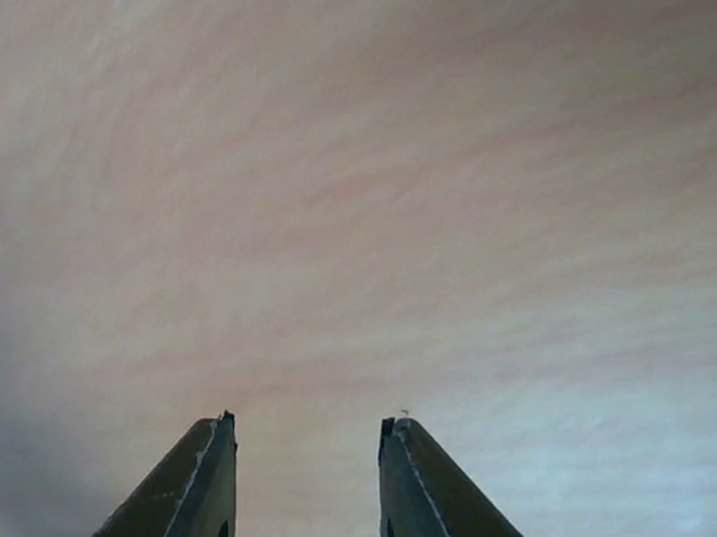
Who's farther from the camera here, the spot at <97, 266> or the spot at <475, 211>? Tell me briefly.
Answer: It's the spot at <97, 266>.
Who's farther from the camera here, the spot at <314, 149> or the spot at <16, 49>? Tell me briefly.
Answer: It's the spot at <16, 49>.
Who's farther from the camera here, the spot at <713, 102> or the spot at <428, 108>? Tell me briefly.
Answer: It's the spot at <428, 108>.
Guess how far the spot at <27, 483> is from the lens. (in centimetres) Tell me briefly.
Answer: Depth: 34.4 cm.
